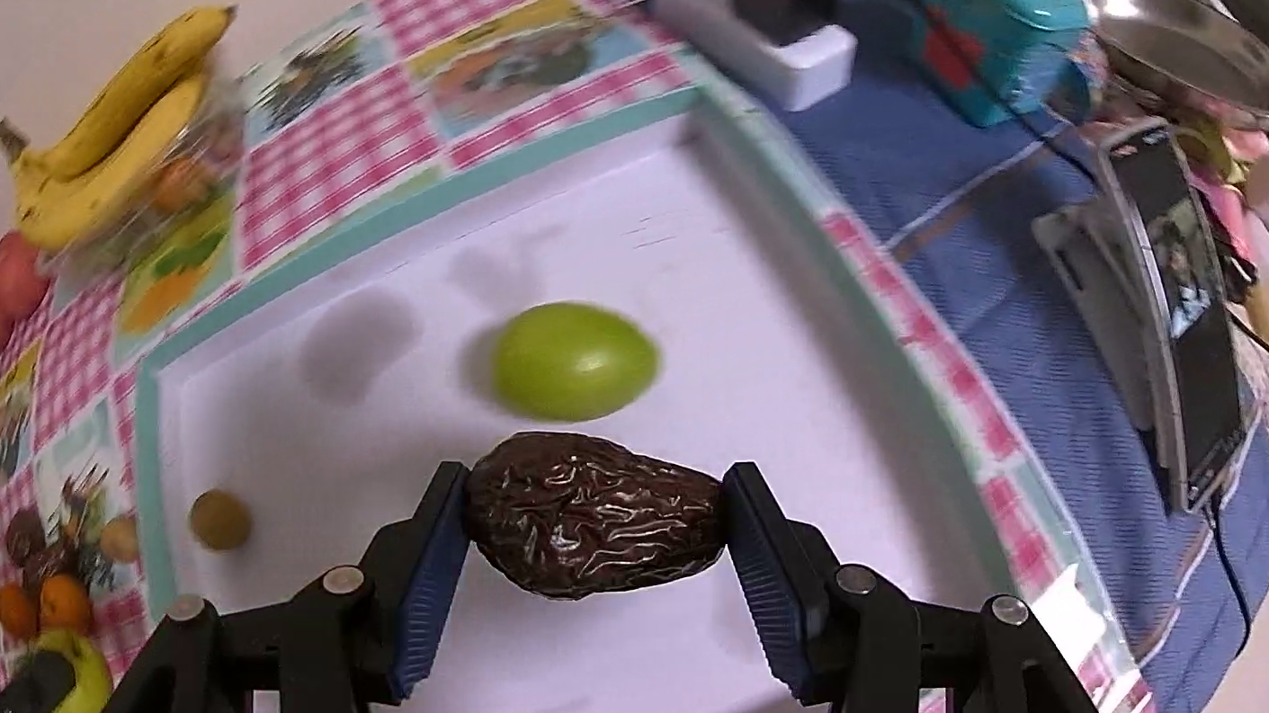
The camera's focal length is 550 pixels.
Q1. Determine the length of the wrinkled dark avocado at (573,516). I need it in m. Reply in plain English.
A1. Judging from the image, the wrinkled dark avocado at (573,516) is about 0.052 m long.

Q2. How far does the camera sit from the charger block? I need it in m. Reply in plain English.
A2. The charger block sits 0.225 m from the camera.

Q3. Which is closest to the camera between the small green fruit at (567,361) and the wrinkled dark avocado at (573,516)? Reply in plain English.
A3. When the small green fruit at (567,361) and the wrinkled dark avocado at (573,516) are compared by distance to the camera, the closer is the wrinkled dark avocado.

